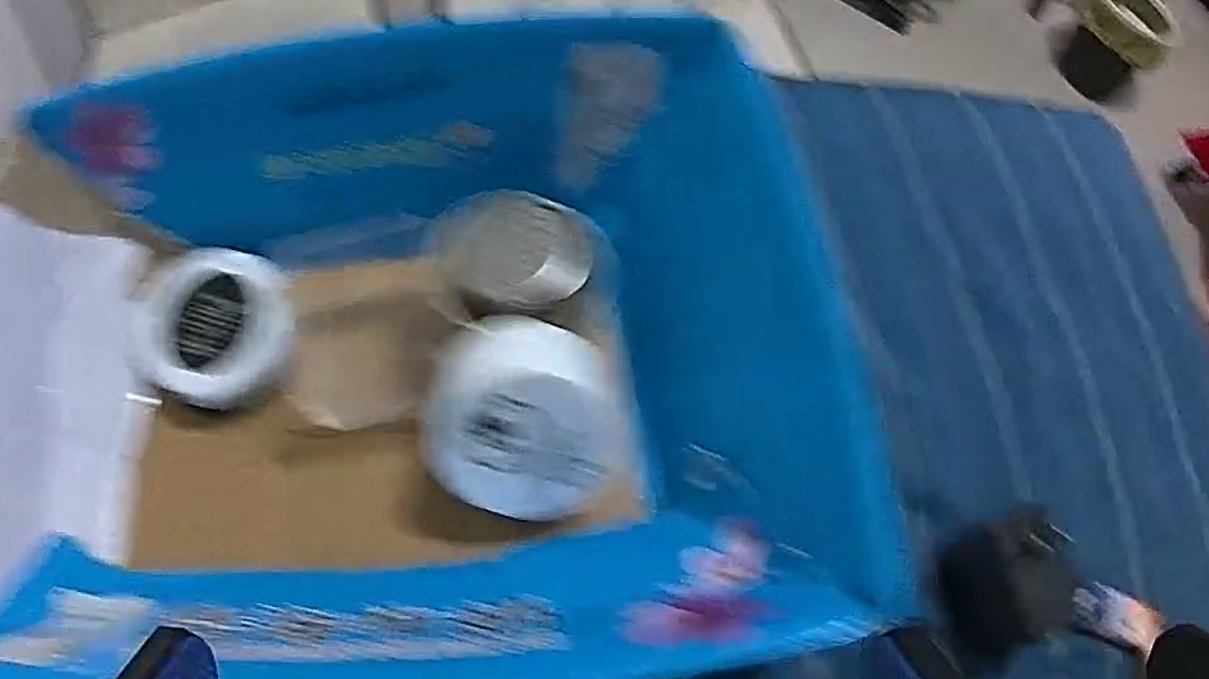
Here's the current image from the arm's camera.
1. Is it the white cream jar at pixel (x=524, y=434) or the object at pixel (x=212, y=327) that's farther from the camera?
object at pixel (x=212, y=327)
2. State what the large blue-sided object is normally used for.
Holding or carrying items
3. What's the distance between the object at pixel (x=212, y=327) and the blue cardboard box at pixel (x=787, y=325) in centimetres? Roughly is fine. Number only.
24
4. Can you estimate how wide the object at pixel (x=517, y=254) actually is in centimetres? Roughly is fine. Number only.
7
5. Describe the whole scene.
A blurry view looks down into an open box with blue sides, pink flower-like prints and a brown bottom, holding a few round white or pale containers. A blue striped mat or cloth lies to the right of it, where a hand is partly visible near a dark object.
